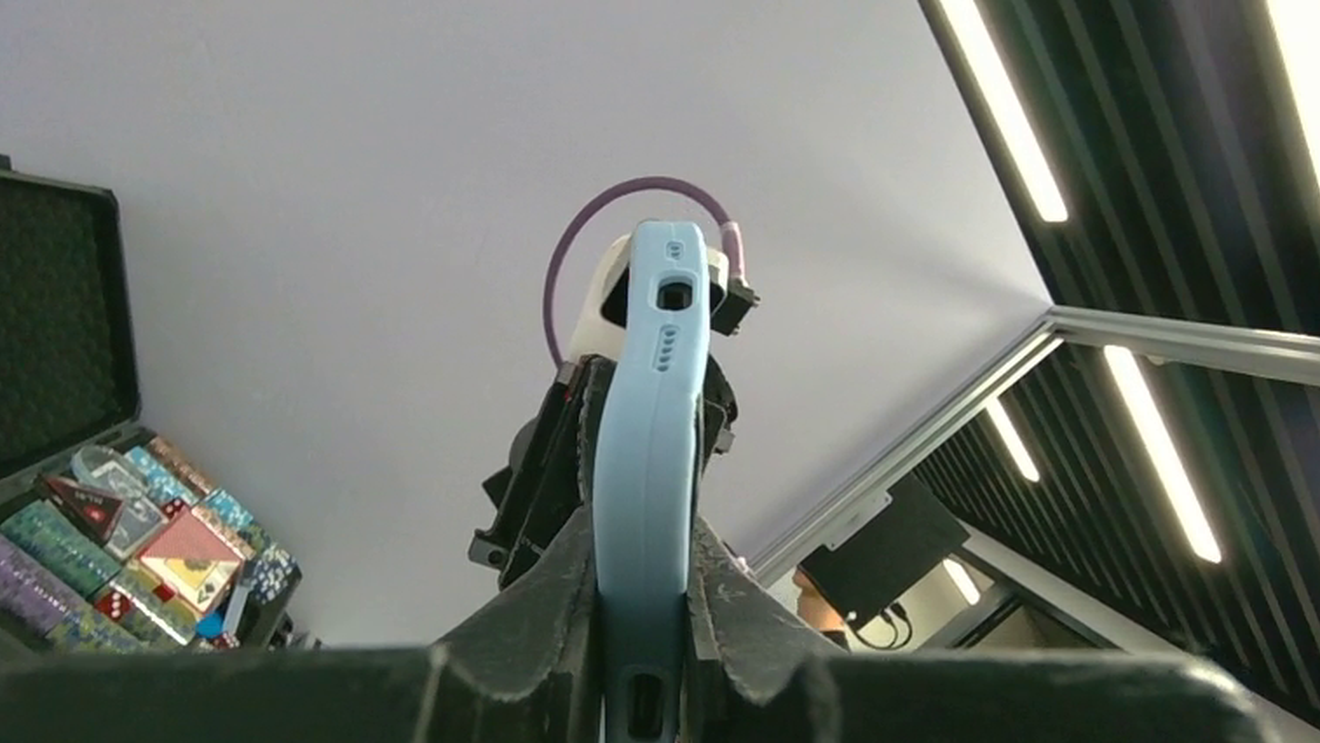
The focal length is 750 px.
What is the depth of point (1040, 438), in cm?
396.7
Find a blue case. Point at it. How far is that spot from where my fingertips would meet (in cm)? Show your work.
Where the fingertips would meet: pixel (644, 521), depth ≈ 14.9 cm
Blue case: pixel (649, 422), depth ≈ 9.6 cm
Ahead = object depth − fingertip depth = 9.6 − 14.9 = -5.3 cm
Right of the fingertips ≈ 0.1 cm
Down from the fingertips ≈ -1.9 cm
Straight-line distance = √(ahead² + right² + down²) = √((-5.3)² + 0.1² + (-1.9)²) = 5.6 cm
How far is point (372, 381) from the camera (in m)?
0.77
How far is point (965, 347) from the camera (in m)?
0.94
